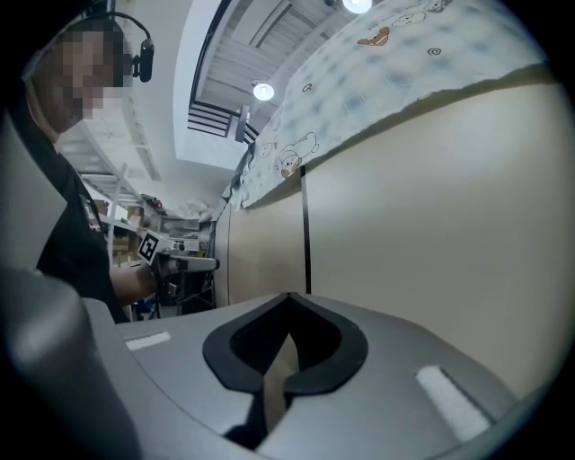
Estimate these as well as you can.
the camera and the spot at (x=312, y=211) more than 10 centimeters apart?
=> yes
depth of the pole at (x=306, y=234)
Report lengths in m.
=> 0.259 meters.
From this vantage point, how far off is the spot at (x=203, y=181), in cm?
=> About 214.8 centimeters from the camera.
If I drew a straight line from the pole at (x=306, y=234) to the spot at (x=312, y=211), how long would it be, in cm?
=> ~4.4 centimeters
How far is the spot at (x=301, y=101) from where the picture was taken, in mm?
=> That's 267 millimeters.
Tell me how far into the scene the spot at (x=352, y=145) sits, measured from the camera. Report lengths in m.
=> Around 0.178 meters.
